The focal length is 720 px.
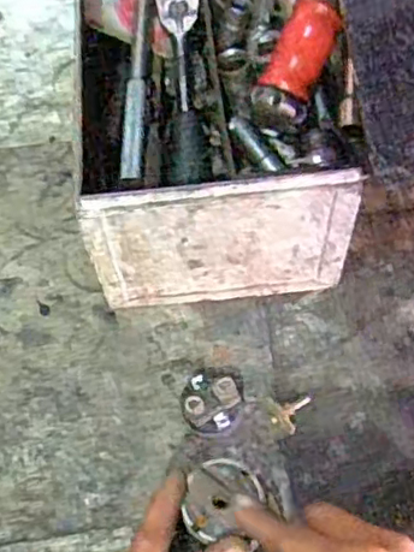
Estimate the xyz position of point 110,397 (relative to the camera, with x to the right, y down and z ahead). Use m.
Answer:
(-0.074, 0.093, 0.546)

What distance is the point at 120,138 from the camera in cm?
56.0

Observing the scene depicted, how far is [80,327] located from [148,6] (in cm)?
28.4

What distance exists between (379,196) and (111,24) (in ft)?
0.869

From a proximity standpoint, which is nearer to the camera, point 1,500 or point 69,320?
point 1,500

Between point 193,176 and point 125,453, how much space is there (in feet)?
0.737

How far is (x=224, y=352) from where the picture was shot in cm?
56.2

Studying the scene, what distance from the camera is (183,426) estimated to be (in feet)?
1.736

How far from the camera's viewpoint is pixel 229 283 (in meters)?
0.562

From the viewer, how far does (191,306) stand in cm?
58.8

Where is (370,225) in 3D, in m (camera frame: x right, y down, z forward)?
(0.134, -0.042, 0.600)

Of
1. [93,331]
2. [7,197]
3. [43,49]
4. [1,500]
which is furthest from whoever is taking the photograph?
[43,49]

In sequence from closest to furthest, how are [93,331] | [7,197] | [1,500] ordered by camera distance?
1. [1,500]
2. [93,331]
3. [7,197]

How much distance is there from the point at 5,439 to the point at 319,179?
0.300m

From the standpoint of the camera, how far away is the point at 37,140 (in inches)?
26.28

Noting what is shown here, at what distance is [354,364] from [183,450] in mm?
145

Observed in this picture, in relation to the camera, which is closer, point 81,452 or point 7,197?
point 81,452

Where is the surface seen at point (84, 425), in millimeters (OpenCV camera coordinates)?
(-92, 113, 539)

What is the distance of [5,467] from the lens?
528 millimetres

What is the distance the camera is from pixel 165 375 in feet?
1.814

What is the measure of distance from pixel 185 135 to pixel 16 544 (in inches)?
13.43

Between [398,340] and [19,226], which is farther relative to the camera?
[19,226]

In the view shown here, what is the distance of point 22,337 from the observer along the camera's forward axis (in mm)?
580
